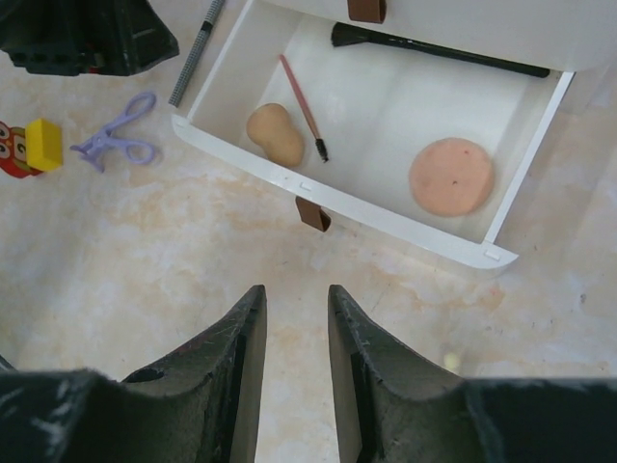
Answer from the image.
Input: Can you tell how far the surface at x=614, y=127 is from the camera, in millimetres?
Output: That's 294 mm.
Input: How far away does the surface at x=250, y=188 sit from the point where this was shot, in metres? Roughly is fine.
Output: 0.38 m or so.
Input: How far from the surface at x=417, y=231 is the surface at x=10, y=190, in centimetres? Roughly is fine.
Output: ~49 cm
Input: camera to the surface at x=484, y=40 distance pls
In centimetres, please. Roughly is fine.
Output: It's roughly 25 cm from the lens.
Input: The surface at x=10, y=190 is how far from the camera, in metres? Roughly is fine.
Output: 0.49 m from the camera.
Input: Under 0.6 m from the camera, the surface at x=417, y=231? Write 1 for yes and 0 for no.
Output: 1
